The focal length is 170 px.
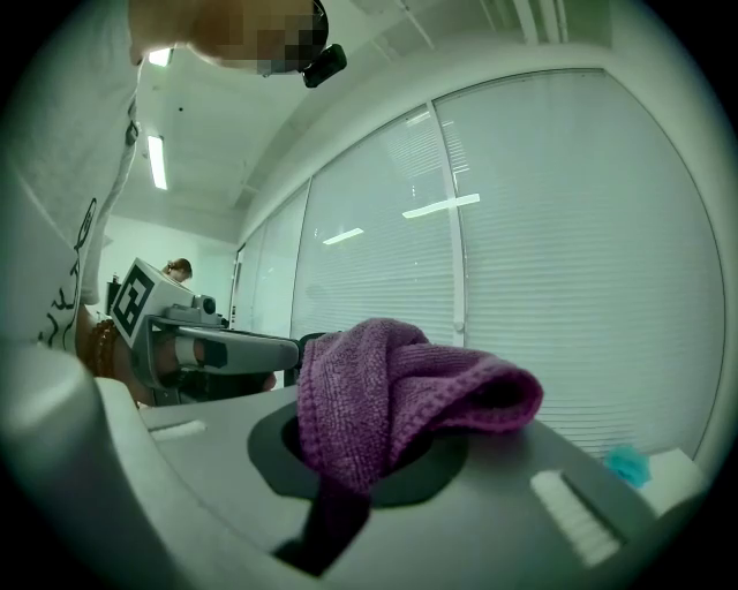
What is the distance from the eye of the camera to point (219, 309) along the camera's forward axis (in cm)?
316.1

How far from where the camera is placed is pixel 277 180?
2170 mm

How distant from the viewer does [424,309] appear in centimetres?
64.1

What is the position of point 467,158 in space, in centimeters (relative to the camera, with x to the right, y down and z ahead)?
(43.7, -55.6, 57.2)

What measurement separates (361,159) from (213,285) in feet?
12.80

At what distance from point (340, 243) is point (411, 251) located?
46.7 centimetres

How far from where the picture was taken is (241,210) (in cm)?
349.1

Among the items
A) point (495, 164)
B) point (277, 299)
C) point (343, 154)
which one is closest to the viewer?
point (495, 164)

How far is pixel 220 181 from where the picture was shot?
2.51m

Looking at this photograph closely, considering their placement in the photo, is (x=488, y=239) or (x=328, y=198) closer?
(x=488, y=239)

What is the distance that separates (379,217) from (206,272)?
4.03m

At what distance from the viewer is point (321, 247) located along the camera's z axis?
3.736 feet

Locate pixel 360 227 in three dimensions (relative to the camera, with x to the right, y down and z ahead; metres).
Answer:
(-0.021, -0.339, 0.924)

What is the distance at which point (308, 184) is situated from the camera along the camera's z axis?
1443mm

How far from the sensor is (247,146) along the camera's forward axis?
6.244 ft

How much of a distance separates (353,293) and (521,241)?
0.74 metres

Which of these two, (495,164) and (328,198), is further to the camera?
(328,198)

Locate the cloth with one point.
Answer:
[392,386]
